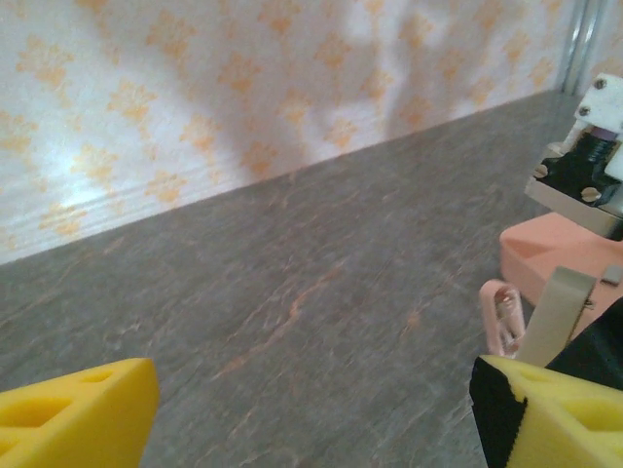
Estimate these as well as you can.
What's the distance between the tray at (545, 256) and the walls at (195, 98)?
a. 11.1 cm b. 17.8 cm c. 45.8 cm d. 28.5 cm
c
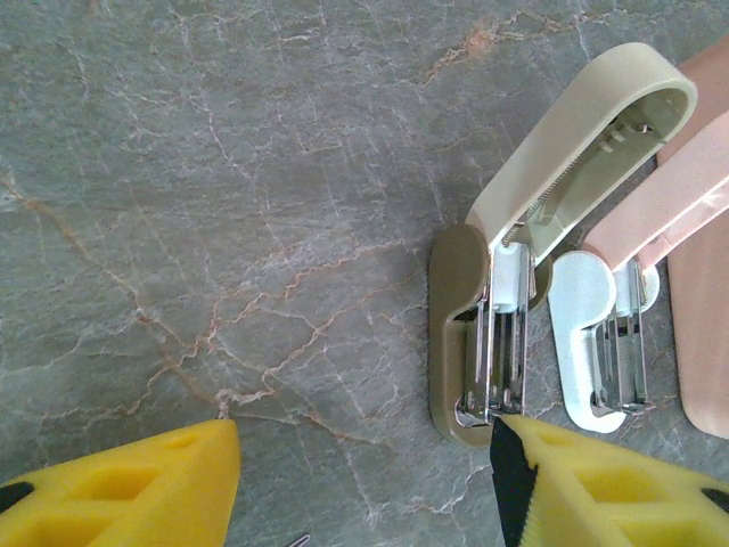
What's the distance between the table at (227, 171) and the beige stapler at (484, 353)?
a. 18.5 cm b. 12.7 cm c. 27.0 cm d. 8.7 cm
d
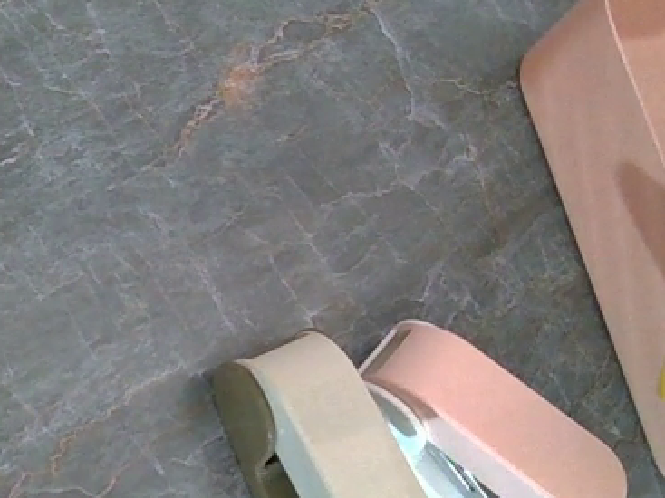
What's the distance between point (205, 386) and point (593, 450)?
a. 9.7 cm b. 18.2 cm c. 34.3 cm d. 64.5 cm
a
